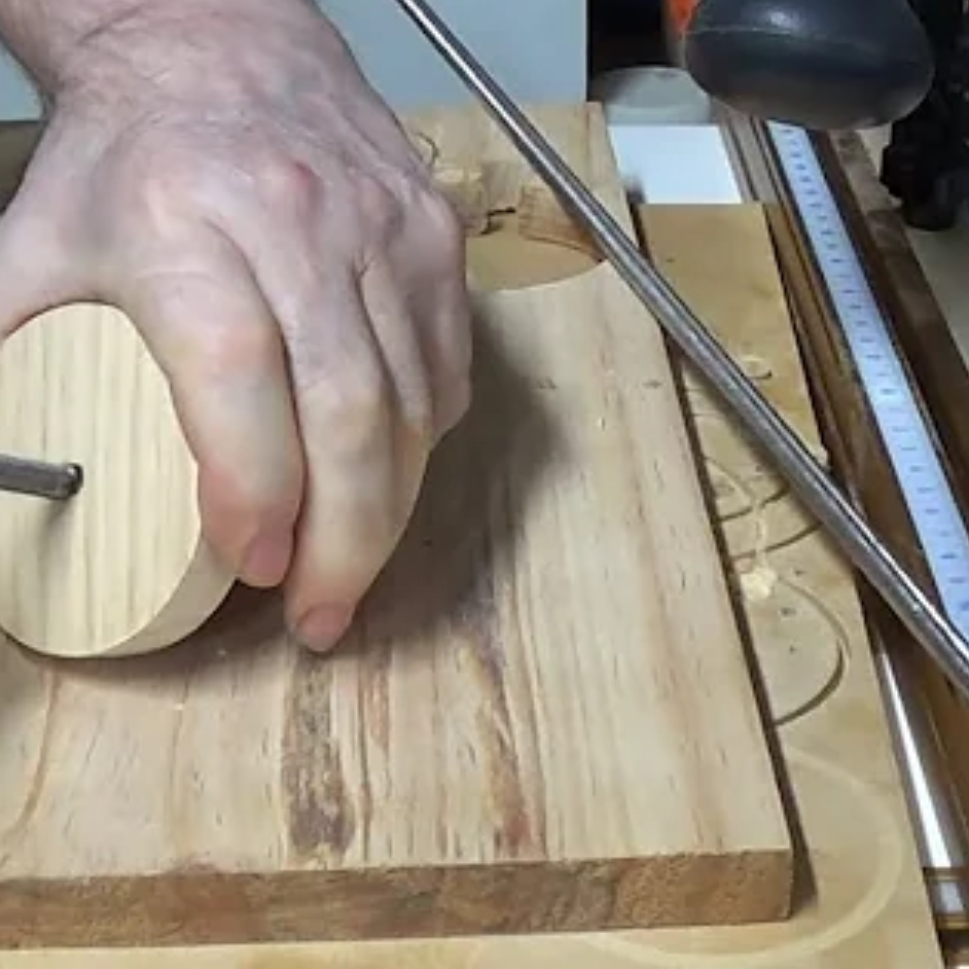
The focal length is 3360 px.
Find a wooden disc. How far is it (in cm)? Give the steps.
Position in the image: (115, 513)
Endpoints: (54, 310), (112, 655)
Span in pixels = √((112 − 54)² + (655 − 310)²) = 350 px
True span ≈ 9.0 cm
Distance = focal length × true span / span in pixels = 3360 × 9.0 / 350 = 86.4 cm
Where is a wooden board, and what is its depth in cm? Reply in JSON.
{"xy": [54, 776], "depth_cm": 82.8}
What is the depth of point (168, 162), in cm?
87.7
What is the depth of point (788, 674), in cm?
87.6
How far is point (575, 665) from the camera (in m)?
0.86
